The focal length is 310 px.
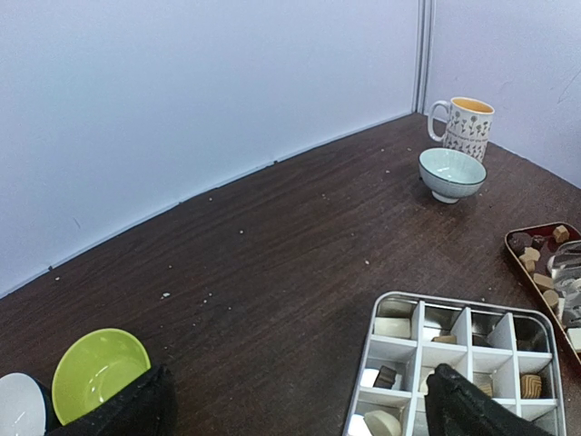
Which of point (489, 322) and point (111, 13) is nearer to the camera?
point (489, 322)

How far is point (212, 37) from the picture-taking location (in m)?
0.413

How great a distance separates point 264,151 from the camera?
0.583 meters

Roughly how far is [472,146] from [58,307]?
730 millimetres

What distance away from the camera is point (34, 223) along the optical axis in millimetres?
367

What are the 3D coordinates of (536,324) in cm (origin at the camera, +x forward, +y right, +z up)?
(22.5, 23.3, -9.5)

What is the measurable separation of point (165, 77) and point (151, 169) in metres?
0.152

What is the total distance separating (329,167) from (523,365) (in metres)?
0.444

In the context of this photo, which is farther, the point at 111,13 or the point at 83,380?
the point at 111,13

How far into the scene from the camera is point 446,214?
429mm

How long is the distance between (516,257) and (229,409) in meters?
0.376

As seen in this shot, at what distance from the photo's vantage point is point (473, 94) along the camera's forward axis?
65.1 cm

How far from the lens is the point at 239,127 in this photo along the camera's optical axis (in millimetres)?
525

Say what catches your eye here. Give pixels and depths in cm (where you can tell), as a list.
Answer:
- white bowl [18, 404]
- green bowl [95, 372]: 24.4 cm

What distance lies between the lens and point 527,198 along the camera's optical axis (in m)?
0.448

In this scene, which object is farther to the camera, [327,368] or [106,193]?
[106,193]

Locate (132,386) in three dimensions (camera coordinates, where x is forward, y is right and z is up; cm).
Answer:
(7.2, -4.8, -4.7)

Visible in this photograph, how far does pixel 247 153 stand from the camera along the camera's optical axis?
0.561 meters
